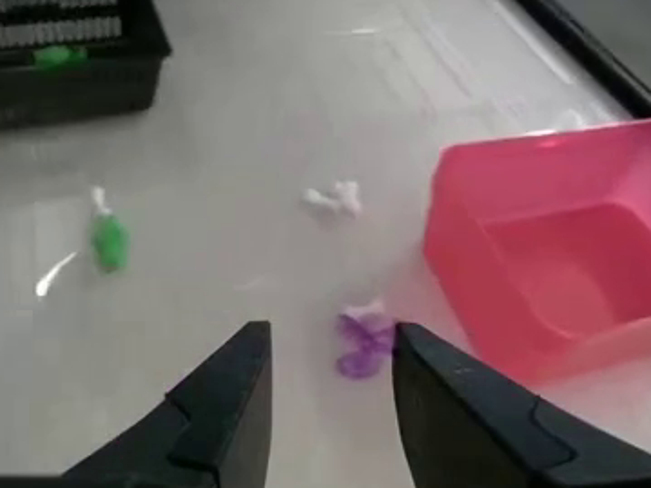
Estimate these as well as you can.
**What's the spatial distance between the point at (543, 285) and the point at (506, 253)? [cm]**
That's roughly 2.9 cm.

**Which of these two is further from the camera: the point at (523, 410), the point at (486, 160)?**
The point at (486, 160) is the more distant one.

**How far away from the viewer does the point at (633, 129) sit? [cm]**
Estimated at 37.2 cm.

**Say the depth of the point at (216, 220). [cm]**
35.7 cm.

